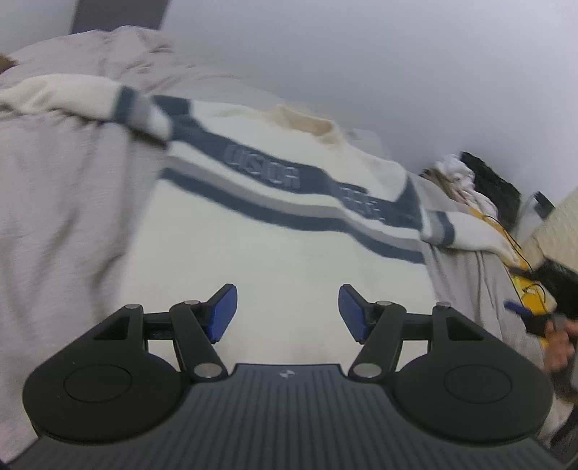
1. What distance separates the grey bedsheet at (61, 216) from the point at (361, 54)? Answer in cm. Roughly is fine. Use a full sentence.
The vector from the grey bedsheet at (61, 216) to the point at (361, 54) has a length of 124 centimetres.
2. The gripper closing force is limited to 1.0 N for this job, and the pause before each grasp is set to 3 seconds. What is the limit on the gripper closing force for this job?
The gripper closing force is limited to 1.0 N.
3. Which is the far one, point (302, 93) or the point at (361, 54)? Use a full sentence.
For point (302, 93) versus the point at (361, 54), the deeper object is point (302, 93).
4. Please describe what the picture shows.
The picture shows a long-sleeved garment in white, dark blue and grey spread out on a rumpled grey cloth, with a black gripper in the foreground and several partly visible items at the right edge.
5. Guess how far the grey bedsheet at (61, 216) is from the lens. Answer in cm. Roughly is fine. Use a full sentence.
The camera sees the grey bedsheet at (61, 216) at a depth of 25 centimetres.
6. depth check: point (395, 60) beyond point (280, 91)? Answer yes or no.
No
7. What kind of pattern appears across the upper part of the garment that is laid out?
The garment has broad horizontal bands of contrasting colours across its upper part.
